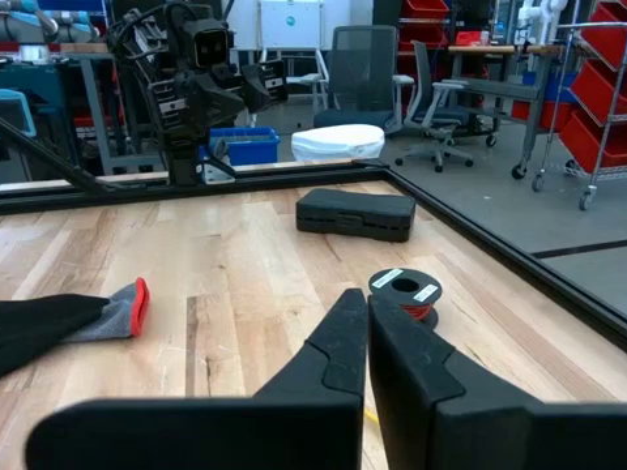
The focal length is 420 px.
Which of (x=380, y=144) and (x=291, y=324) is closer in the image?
(x=291, y=324)

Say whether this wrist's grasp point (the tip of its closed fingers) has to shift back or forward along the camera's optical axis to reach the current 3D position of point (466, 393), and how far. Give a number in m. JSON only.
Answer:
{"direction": "back", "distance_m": 0.050}

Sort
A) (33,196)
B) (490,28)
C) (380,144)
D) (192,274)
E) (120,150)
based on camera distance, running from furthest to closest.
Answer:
(490,28) → (120,150) → (380,144) → (33,196) → (192,274)

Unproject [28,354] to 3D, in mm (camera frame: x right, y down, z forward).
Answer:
(-236, 99, 354)

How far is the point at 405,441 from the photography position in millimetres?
72

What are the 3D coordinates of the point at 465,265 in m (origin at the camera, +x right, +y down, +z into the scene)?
(0.182, 0.037, 0.496)

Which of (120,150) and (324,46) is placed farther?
(324,46)

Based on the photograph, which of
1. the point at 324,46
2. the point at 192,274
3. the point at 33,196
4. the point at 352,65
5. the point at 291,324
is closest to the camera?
the point at 291,324

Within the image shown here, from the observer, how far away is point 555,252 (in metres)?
2.176

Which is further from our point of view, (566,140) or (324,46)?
(324,46)

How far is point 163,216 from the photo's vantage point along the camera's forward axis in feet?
2.150

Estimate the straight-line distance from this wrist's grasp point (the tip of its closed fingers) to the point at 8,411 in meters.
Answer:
0.327

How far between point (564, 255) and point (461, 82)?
6.194 feet

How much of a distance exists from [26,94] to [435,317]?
7.858 feet

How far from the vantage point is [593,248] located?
2225 millimetres

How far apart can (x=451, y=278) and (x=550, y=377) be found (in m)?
0.161

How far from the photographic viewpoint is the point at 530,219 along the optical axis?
102.10 inches

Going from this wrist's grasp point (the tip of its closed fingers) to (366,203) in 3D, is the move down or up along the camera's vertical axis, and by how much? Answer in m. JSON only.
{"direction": "up", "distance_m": 0.063}

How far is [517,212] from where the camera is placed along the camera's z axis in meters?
2.708

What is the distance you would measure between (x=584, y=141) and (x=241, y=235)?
2.964m

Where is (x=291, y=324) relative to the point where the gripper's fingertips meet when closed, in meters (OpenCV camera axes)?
(-0.034, 0.065, 0.289)

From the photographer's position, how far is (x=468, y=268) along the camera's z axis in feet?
1.604

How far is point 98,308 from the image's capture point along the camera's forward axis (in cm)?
39.5

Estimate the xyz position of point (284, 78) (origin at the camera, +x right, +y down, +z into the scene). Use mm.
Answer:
(-40, -214, 579)

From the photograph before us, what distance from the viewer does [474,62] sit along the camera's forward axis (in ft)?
12.426

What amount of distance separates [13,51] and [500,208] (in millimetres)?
2900

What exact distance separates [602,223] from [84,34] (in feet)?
10.846
